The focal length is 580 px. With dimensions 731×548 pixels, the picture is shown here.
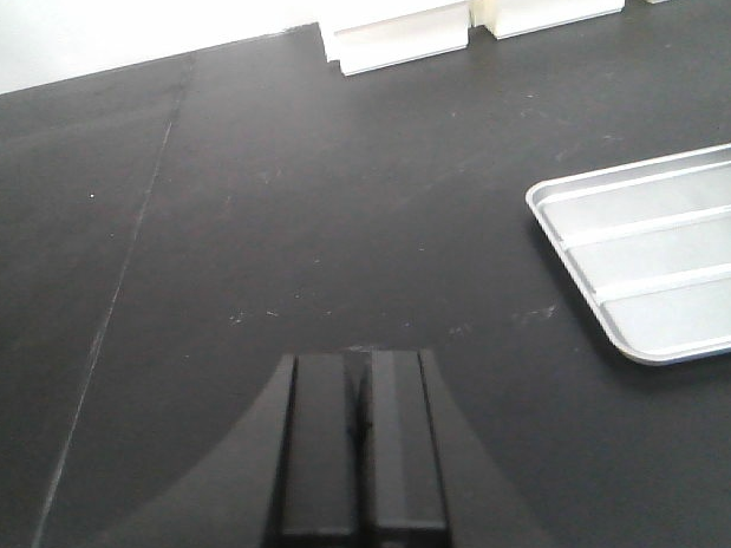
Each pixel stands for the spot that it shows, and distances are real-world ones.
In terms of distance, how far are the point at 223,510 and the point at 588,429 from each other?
0.676 ft

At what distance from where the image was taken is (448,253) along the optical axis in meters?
0.340

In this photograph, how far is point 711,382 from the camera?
0.811ft

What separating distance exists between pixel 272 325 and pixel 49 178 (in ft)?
1.086

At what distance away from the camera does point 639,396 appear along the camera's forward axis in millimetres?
248

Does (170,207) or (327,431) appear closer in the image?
(327,431)

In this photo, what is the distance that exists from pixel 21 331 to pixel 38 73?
52.1cm

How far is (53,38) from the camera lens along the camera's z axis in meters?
0.710

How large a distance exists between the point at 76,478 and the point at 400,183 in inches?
10.31

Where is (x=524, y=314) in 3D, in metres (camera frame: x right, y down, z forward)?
(0.080, 0.020, 0.294)

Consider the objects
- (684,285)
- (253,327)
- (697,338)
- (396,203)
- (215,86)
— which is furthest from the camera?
(215,86)

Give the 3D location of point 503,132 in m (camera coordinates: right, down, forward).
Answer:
(0.104, -0.107, 0.435)

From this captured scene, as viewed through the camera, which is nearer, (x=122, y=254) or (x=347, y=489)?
(x=347, y=489)

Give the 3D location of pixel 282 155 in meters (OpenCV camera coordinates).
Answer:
(-0.068, -0.098, 0.475)

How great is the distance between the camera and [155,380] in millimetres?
306

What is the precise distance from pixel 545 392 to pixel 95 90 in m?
0.651

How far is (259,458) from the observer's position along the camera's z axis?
0.259 ft

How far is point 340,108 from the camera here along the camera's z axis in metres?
0.525

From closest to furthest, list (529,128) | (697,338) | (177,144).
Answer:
(697,338) → (529,128) → (177,144)

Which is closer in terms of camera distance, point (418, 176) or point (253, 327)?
point (253, 327)

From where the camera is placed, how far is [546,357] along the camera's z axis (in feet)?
0.891

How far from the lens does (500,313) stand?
297 millimetres

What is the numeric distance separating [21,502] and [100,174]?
0.324 meters
